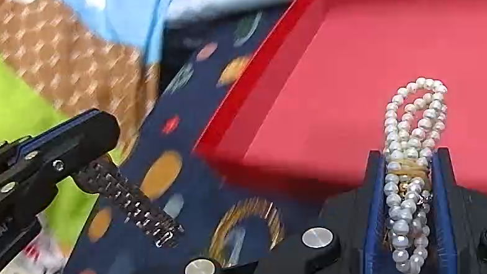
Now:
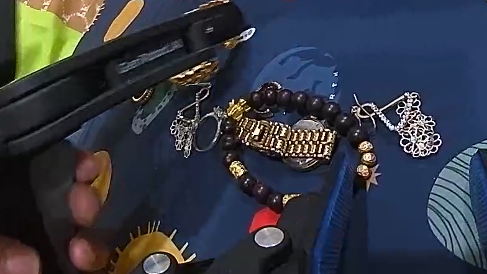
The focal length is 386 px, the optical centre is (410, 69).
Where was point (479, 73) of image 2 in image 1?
out of view
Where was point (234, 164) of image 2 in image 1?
out of view
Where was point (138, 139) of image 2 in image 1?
out of view
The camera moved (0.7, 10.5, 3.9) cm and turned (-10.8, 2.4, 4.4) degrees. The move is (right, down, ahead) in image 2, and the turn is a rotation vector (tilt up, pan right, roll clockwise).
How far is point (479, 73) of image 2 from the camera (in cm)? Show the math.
Same point in image 1: out of view, so can't triangulate
Estimated depth: about 15.1 cm
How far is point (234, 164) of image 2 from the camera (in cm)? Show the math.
Same point in image 1: out of view, so can't triangulate
Estimated depth: about 14.7 cm
